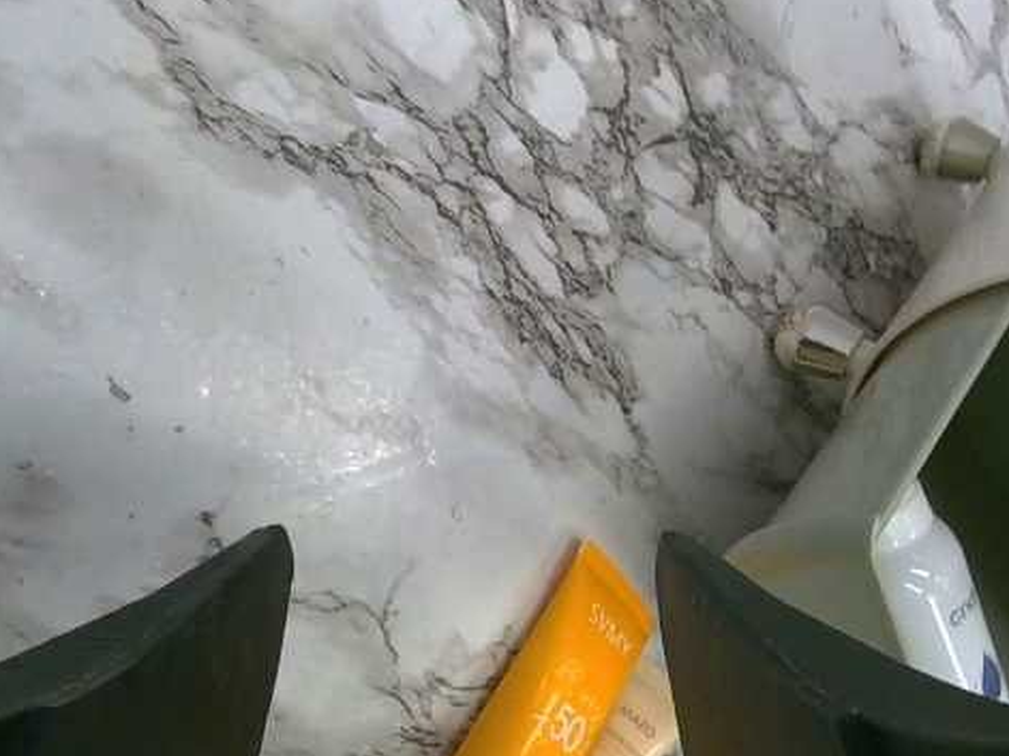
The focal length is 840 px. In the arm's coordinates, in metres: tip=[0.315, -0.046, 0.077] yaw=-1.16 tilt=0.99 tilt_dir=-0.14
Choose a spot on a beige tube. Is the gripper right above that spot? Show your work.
Beige tube: pixel (639, 733)
Going straight down, the gripper lands at: (312, 505)
Error right in the picture ~ 0.099 m
Error up in the picture ~ -0.078 m
Picture right, in the arm's axes = (cos(yaw), sin(yaw)) = (cos(-1.16), sin(-1.16)) = (0.399, -0.917)
Picture up, in the arm's axes = (-sin(yaw), cos(yaw)) = (0.917, 0.399)
Move = error right * picture right + error up * picture up = 0.099 * (0.399, -0.917) + (-0.078) * (0.917, 0.399) = (-0.032, -0.122) m
Target = tip + move = (0.315, -0.046) + (-0.032, -0.122) = (0.283, -0.168) m
Distance to move = sqrt((-0.032)**2 + (-0.122)**2) = 0.126 m
Lined up (within 0.02 m)? 0.126 >= 0.02, so no
